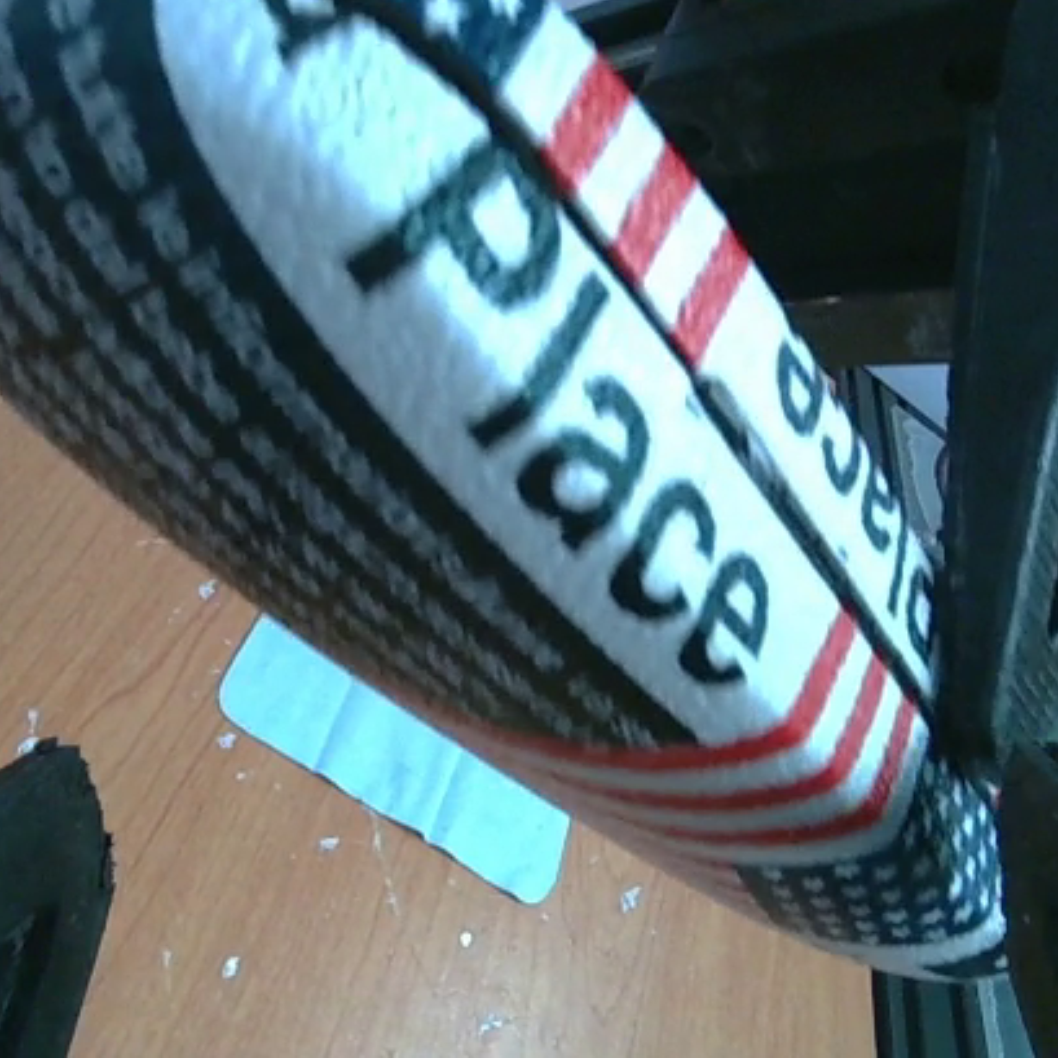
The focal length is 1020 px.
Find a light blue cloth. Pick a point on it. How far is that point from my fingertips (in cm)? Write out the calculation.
Where the fingertips would meet: at (546, 811), depth ≈ 9.5 cm
Light blue cloth: at (285, 694), depth ≈ 34.7 cm
Ahead = object depth - fingertip depth = 34.7 - 9.5 = 25.2 cm
Right of the fingertips ≈ -8.6 cm
Down from the fingertips ≈ 5.2 cm
Straight-line distance = sqrt(ahead^2 + right^2 + down^2) = sqrt(25.2^2 + (-8.6)^2 + 5.2^2) = 27.1 cm
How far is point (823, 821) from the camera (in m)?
0.08
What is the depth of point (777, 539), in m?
0.07
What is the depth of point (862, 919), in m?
0.10
